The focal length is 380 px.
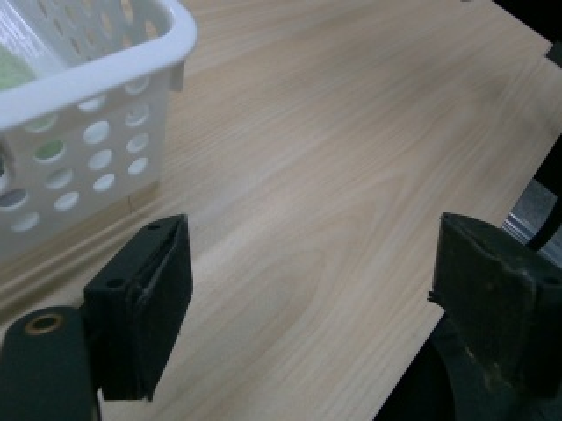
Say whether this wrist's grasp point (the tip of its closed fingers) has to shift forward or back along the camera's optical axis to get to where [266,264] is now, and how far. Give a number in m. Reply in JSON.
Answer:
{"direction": "forward", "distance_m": 0.060}

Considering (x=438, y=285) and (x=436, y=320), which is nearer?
(x=438, y=285)

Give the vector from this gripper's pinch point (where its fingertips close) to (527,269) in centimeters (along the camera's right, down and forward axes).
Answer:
(3.4, 0.4, -4.4)

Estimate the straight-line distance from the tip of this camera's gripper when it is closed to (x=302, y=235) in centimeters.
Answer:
7.4

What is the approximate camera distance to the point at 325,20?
0.981 feet

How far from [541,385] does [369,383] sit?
99mm

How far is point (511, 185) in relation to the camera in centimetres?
25.3

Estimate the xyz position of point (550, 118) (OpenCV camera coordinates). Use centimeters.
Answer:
(22.5, -7.7, 31.3)

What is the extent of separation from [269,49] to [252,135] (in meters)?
0.08

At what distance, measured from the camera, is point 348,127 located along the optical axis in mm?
238

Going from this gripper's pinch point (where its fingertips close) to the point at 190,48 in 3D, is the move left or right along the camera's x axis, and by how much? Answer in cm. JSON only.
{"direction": "left", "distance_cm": 3.8}

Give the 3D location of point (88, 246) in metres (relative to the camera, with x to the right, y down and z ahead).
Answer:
(-0.078, 0.015, 0.154)

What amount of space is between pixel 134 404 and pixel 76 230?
73mm

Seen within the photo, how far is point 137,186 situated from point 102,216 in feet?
0.06

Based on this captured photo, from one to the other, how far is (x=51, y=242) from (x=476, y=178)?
0.24 m

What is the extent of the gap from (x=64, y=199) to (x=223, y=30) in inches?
6.64

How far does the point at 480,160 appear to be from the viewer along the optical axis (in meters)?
0.26

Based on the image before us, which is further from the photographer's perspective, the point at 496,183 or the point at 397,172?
the point at 496,183

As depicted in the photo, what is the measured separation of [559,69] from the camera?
365 millimetres

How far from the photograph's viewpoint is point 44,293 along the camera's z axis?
14.1cm

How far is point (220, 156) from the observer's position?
19.8 cm

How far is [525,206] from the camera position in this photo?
1.28m

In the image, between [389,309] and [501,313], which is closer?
[501,313]

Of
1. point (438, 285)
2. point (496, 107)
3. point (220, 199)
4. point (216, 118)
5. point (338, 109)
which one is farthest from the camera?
point (496, 107)

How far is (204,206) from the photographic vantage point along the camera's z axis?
0.18m

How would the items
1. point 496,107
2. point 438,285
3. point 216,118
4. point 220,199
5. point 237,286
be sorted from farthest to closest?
point 496,107 > point 216,118 > point 220,199 > point 237,286 > point 438,285

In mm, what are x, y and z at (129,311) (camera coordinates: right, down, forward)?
(-24, 16, 60)
